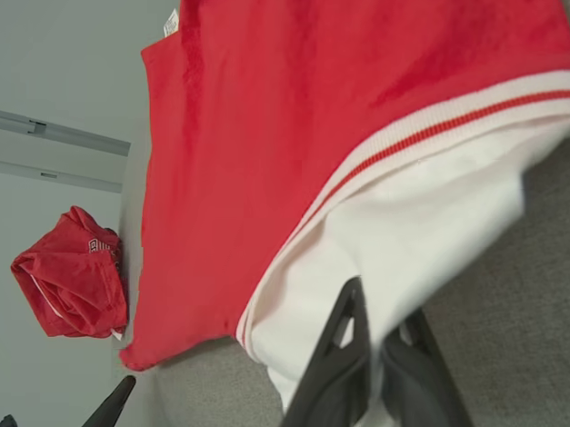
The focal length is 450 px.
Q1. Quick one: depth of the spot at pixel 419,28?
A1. 131 millimeters

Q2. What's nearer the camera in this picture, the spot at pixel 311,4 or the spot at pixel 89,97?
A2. the spot at pixel 311,4

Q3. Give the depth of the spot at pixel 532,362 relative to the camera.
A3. 118 millimeters

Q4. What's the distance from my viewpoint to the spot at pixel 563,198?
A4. 110 millimeters

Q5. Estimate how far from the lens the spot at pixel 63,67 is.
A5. 908 millimeters

